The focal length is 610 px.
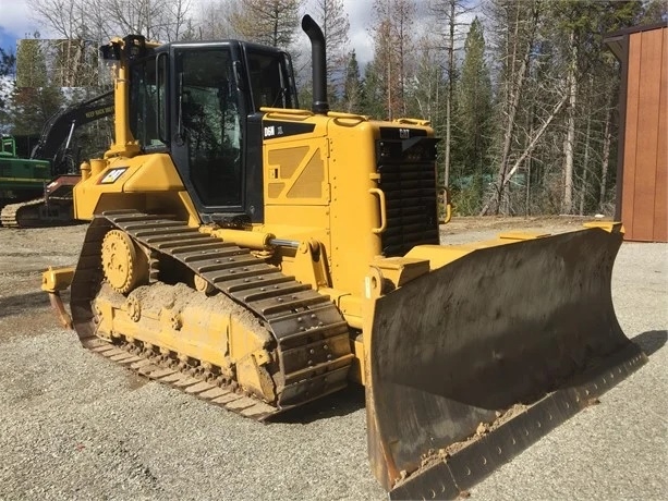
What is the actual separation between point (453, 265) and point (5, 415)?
3378 millimetres

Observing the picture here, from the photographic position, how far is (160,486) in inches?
131

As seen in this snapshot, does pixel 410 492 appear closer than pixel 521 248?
Yes

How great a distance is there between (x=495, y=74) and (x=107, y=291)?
25.0 meters

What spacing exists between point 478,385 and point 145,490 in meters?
2.09

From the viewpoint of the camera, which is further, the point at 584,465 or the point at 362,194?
the point at 362,194

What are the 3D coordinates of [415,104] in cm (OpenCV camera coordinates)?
(488, -875, 3619)

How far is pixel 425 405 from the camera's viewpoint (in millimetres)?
3516

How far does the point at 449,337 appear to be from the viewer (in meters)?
3.80

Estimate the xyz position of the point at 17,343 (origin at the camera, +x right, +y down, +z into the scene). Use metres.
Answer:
(-3.30, 0.97, 6.33)

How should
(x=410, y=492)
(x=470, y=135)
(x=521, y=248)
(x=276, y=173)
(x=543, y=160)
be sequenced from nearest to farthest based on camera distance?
(x=410, y=492) → (x=521, y=248) → (x=276, y=173) → (x=543, y=160) → (x=470, y=135)

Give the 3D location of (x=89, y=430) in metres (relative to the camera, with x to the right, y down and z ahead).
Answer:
(-1.64, 1.21, 4.06)

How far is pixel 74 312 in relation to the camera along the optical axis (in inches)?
240

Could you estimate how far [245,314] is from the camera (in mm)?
4257

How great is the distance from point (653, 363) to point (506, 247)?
225cm

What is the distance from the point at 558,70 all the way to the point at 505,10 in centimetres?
339

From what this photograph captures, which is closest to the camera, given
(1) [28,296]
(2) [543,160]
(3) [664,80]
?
(1) [28,296]

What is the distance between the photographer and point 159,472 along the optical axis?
3.48 m

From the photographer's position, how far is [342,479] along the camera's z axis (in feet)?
11.0

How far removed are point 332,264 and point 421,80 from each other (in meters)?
33.6

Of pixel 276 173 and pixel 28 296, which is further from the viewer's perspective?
pixel 28 296

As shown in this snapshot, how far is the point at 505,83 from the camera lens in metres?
24.8

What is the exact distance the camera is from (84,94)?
30.1m
